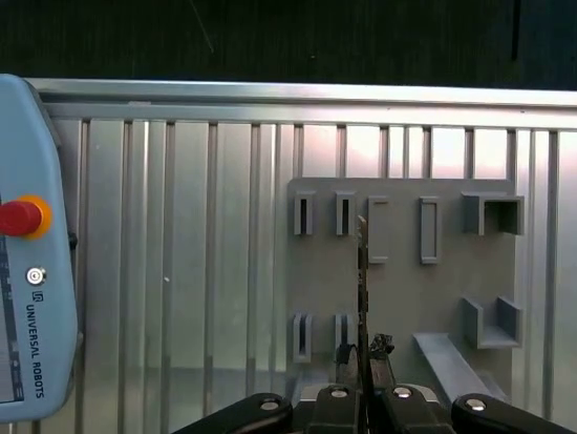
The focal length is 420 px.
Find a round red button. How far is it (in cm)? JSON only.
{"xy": [19, 217], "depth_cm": 32.5}
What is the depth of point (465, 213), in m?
0.373
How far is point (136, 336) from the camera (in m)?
0.382
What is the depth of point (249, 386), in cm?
38.3
